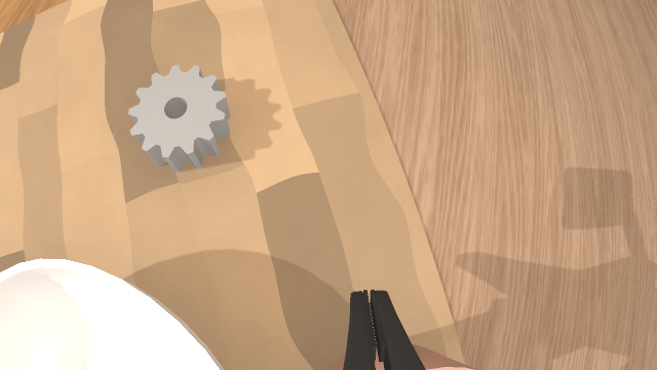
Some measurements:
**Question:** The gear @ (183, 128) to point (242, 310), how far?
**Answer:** 82 millimeters.

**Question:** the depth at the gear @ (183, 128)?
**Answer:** 133 millimeters.

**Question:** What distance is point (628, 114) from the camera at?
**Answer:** 226 millimeters.

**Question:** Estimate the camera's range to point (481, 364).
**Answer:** 151 millimeters.

